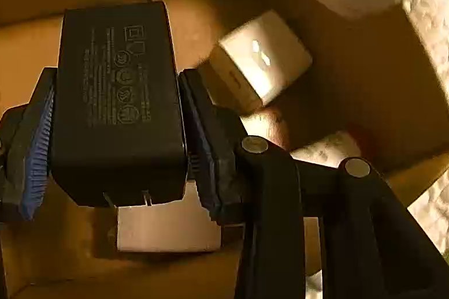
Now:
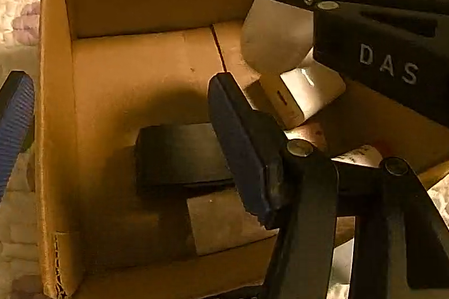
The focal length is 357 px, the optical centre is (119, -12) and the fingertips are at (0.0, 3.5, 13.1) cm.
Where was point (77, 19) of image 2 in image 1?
out of view
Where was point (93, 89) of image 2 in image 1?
[18, 80]
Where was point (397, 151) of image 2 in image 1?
[381, 138]
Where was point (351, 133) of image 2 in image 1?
[325, 117]
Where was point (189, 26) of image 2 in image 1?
[125, 2]
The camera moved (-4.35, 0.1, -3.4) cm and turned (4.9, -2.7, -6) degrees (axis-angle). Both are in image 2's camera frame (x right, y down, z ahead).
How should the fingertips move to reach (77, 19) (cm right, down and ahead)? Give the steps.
Match in image 1: out of view, so can't triangulate
Depth by eye ≈ 25.7 cm
Right of the camera = (x − centre x) × depth / focal length = (77 − 119) × 25.7 / 357 = -3.0 cm
Down from the camera = (y − centre y) × depth / focal length = (19 − (-12)) × 25.7 / 357 = 2.2 cm
Offset = (right, down, depth) − fingertips = (-3.0, 2.2, 25.7) − (0.0, 3.5, 13.1) = (-3.0, -1.3, 12.6) cm
Would closing now pinch that exact spot? no
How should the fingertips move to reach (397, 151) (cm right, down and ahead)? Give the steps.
Match in image 1: (381, 138)
Lens distortion: too large to triangulate
Depth by eye ≈ 16.5 cm
Right of the camera ≈ 18.6 cm
Down from the camera ≈ 10.9 cm
Offset = (right, down, depth) − fingertips = (18.6, 10.9, 16.5) − (0.0, 3.5, 13.1) = (18.6, 7.4, 3.4) cm
Would closing now pinch that exact spot? no
